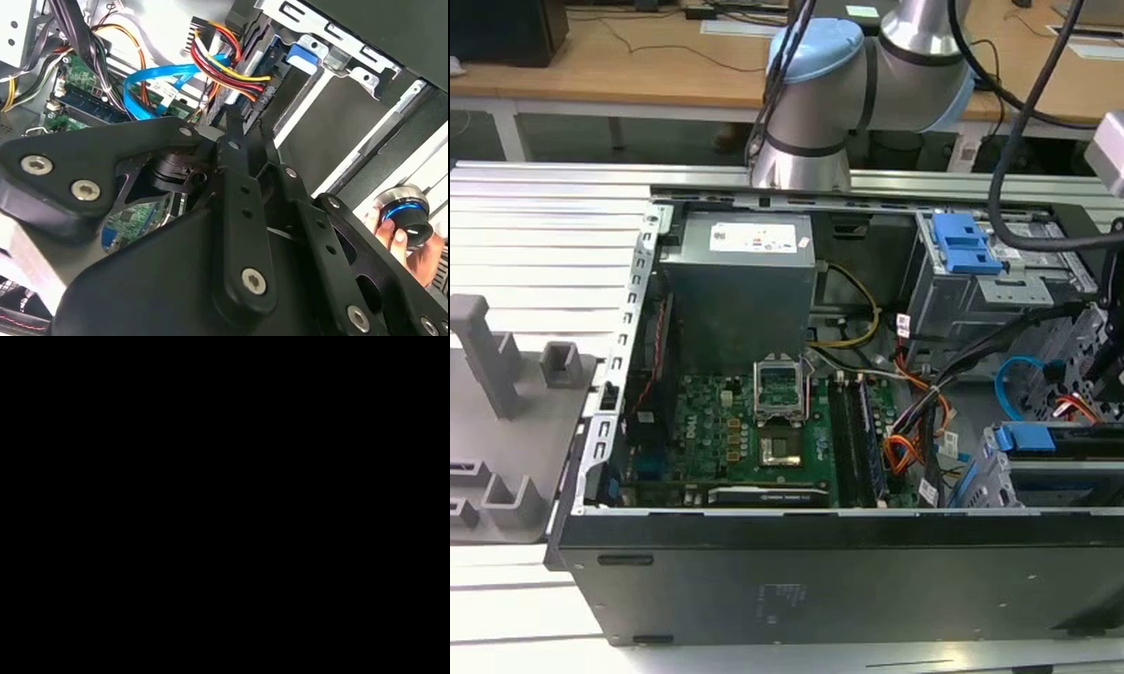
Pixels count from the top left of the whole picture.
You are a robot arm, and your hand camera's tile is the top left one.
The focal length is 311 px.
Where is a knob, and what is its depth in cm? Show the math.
Location: (405, 220)
Endpoints: (399, 185), (410, 250)
Size in pixels = √((410 − 399)² + (250 − 185)²) = 66 px
True size ≈ 8.5 cm
Distance from the camera = focal length × true size / size in pixels = 311 × 8.5 / 66 = 40.1 cm
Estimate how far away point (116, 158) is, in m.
0.082
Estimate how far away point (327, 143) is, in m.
0.254
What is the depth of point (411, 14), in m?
0.139
